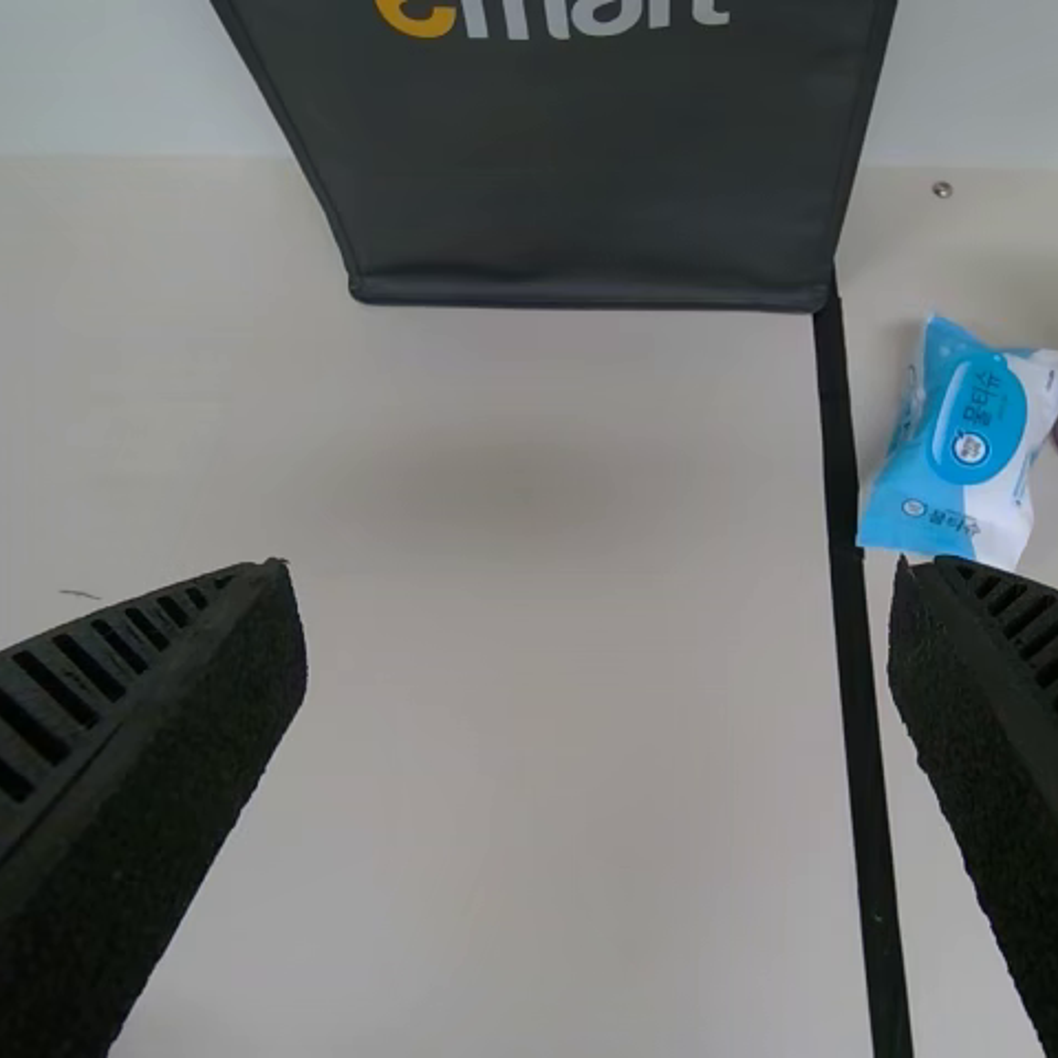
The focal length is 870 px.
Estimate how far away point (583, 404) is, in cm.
50.8
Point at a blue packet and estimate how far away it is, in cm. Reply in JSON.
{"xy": [979, 408], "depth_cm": 44.5}
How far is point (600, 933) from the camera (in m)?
0.39
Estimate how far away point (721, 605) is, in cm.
45.6
